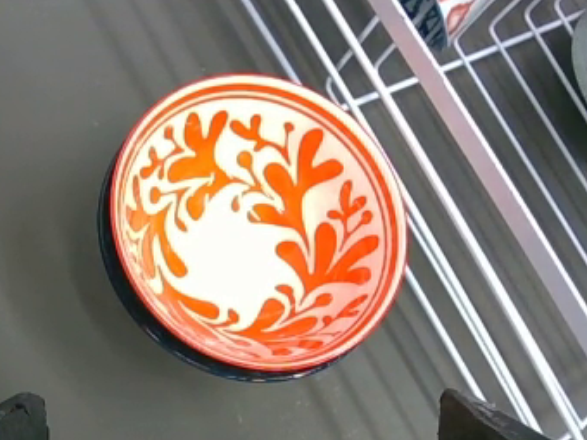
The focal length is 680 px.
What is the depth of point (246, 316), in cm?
28.2
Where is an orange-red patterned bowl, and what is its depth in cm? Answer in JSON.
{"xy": [258, 221], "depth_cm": 29.6}
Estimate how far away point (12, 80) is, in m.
0.309
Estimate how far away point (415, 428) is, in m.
0.324
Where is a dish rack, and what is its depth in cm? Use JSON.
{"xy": [561, 295], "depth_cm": 22.8}
